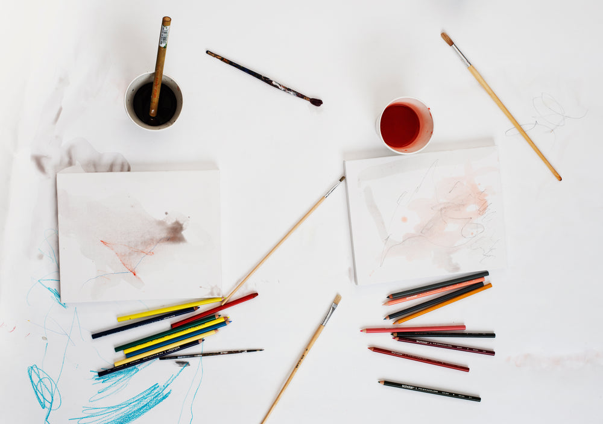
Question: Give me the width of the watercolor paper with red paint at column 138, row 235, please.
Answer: 256 millimetres.

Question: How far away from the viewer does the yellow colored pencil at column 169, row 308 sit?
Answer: 746 millimetres.

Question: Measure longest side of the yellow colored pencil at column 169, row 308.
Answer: 176 millimetres.

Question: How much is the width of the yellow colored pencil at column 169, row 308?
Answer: 8 millimetres.

